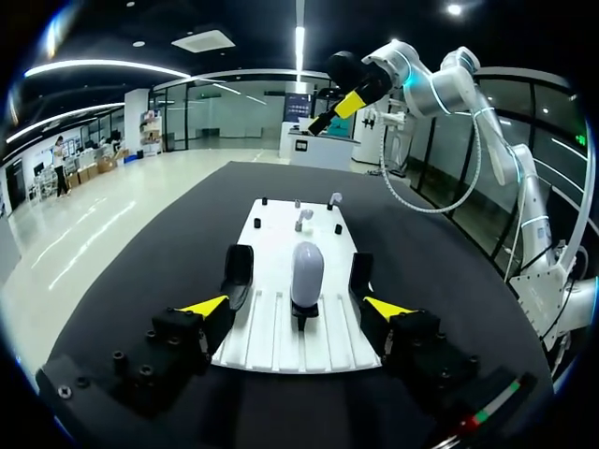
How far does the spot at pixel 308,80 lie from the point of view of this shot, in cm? Roughly 376.8 cm
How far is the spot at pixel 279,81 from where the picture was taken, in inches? Roughly 148.3 in
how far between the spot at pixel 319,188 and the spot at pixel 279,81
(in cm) Roughly 475.2 cm
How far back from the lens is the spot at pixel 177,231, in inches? Roughly 10.5 in
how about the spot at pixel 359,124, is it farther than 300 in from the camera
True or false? False
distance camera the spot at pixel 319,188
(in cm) Roughly 50.0 cm
